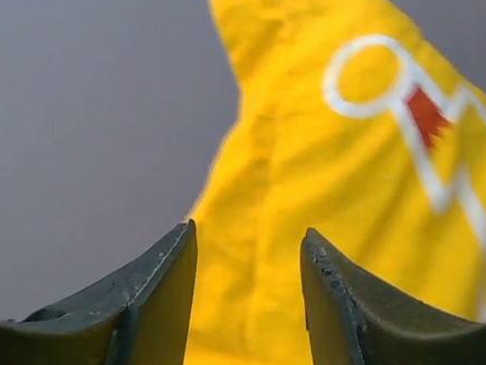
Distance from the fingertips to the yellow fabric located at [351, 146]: eight centimetres.
